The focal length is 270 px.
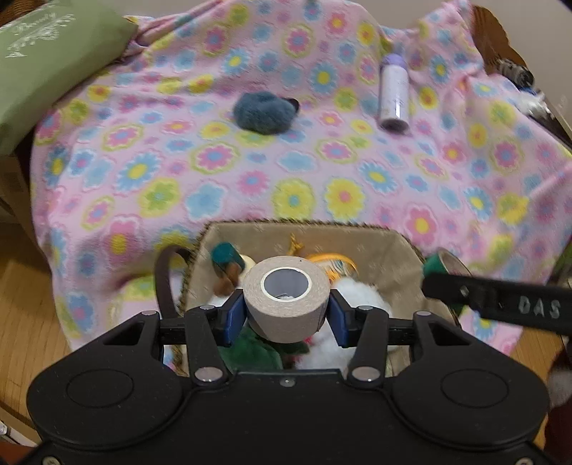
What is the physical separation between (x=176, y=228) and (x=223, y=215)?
55mm

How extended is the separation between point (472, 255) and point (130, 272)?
0.432 m

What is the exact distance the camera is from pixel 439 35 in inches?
15.83

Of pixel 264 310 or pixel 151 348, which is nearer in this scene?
pixel 151 348

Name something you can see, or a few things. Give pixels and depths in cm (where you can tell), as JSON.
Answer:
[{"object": "flowered blanket", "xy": [250, 172], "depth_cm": 32.7}, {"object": "green plush", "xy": [254, 352]}, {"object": "lined wicker basket", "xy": [397, 258], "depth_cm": 29.6}, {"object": "beige tape roll", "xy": [286, 304], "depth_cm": 12.7}]

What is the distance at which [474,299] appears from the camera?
4.17 inches

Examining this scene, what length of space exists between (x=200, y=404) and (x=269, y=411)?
0.016m

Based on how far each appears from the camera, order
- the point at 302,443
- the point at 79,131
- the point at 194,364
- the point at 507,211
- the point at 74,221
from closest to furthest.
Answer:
the point at 302,443
the point at 194,364
the point at 74,221
the point at 507,211
the point at 79,131

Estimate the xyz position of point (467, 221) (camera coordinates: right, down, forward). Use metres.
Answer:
(0.268, -0.018, 0.337)

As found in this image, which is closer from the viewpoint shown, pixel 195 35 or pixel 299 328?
pixel 299 328

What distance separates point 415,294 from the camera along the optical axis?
259mm

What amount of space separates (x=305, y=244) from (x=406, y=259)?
118 mm

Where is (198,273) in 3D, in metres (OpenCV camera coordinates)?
(-0.081, 0.036, 0.229)

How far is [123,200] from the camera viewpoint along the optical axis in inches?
10.98

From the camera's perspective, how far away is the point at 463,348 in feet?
0.202

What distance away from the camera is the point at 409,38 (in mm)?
478

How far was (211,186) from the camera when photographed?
307mm

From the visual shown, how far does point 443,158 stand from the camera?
460mm
